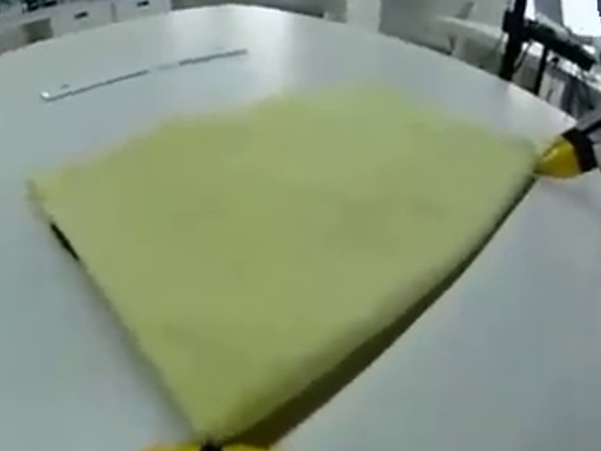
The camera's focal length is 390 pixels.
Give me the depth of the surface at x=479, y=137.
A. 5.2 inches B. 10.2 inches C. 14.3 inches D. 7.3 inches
C.
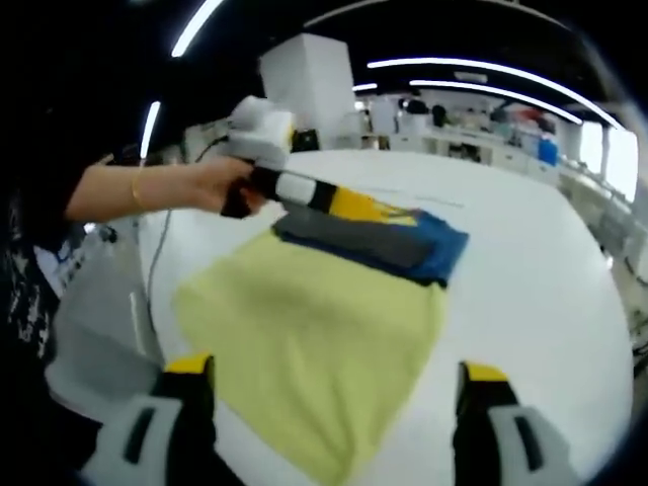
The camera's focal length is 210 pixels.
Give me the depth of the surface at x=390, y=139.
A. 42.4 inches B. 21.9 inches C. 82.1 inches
C.
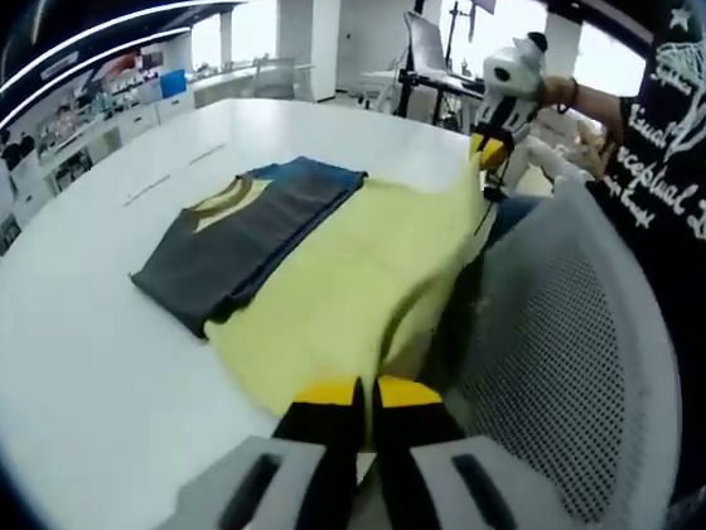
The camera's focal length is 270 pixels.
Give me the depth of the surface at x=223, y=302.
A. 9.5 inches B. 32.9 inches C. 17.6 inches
A.
